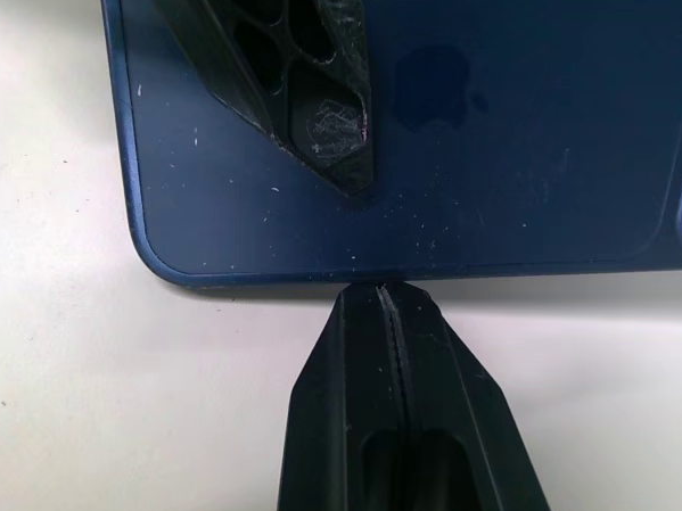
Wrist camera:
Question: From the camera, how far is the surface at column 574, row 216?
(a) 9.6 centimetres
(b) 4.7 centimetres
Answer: (a)

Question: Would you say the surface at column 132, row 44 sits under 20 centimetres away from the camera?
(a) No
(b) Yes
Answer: (b)

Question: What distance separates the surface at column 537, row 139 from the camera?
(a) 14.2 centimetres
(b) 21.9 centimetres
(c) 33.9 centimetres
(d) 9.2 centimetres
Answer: (d)

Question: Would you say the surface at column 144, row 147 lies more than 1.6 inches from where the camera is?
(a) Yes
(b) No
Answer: (a)

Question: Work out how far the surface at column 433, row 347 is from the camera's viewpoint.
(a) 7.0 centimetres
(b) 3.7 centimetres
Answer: (a)

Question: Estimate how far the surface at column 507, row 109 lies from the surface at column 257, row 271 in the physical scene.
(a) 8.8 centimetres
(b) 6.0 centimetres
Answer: (b)

